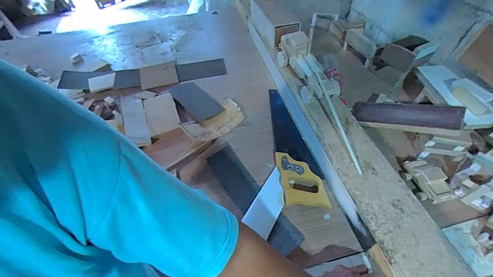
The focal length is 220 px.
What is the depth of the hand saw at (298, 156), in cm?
58.2
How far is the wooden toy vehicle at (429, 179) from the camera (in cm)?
49.2
